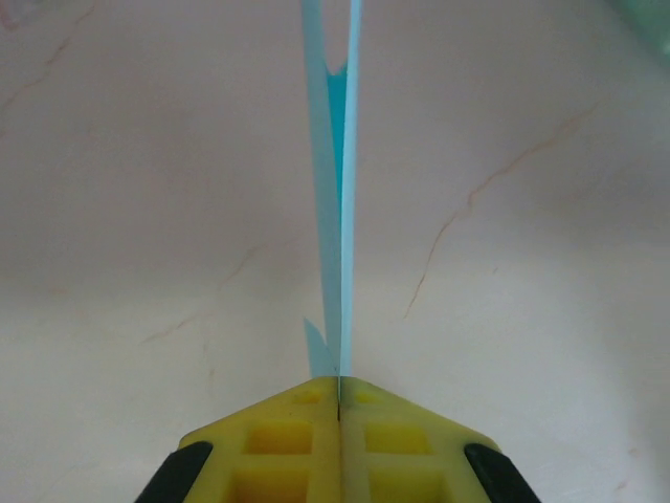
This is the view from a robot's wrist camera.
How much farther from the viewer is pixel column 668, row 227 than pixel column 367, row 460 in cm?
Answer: 20.4
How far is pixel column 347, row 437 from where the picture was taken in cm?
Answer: 6.6
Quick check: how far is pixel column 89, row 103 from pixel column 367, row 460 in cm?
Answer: 26.5
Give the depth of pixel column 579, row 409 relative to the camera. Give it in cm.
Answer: 26.1
